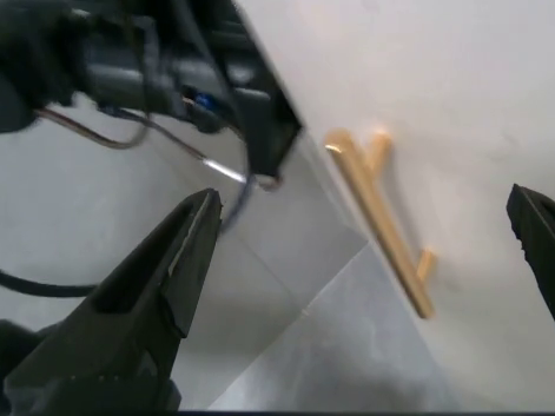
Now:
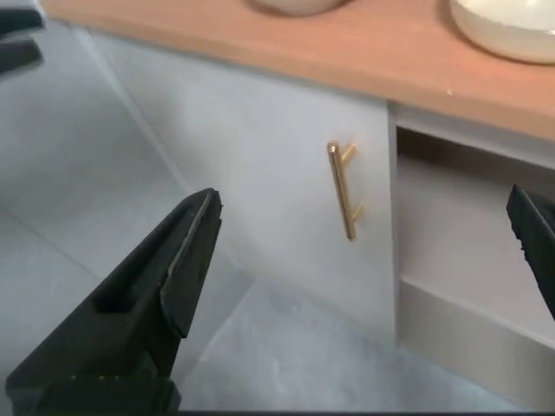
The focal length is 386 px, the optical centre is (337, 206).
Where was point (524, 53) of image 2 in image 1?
out of view
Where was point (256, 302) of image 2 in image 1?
[361, 265]
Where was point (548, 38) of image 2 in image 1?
out of view
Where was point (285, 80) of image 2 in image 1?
out of view
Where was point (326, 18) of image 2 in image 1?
out of view
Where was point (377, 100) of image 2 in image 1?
out of view
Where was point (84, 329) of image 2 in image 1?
on the gripper
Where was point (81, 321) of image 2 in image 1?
on the gripper
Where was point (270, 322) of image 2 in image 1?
[372, 286]
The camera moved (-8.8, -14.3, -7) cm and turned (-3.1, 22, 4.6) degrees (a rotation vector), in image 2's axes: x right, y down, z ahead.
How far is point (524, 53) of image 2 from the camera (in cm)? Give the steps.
Same point in image 1: out of view, so can't triangulate
Depth ≈ 24.8 cm
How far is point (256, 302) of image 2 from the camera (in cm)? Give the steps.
Same point in image 1: (361, 265)
Lens distortion: small
Without the rotation = (361, 265) rotated by (3.1, -22, -4.6) degrees = (213, 250)
Disparity in y = 250 - 302 = -52 px
Pixels from centre = 250 - 206 = 44 px
Depth = (focal length · move down - pixels from centre · move ahead) / disparity = (386 · (-14.3) - 44 · (-7)) / (-52) = (-5519.8 - (-308)) / (-52) = -5211.8 / (-52) = 100.2 cm
